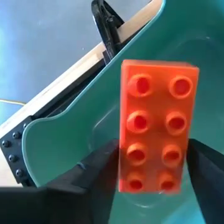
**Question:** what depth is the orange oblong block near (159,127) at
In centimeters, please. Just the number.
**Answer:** 9.1

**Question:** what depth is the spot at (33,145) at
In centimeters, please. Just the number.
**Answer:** 20.7

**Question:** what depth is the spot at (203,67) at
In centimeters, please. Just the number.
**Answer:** 19.0

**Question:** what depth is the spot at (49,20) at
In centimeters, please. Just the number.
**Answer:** 132.1

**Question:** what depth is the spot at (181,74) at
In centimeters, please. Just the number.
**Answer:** 8.4

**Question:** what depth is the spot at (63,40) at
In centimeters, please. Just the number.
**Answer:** 127.6

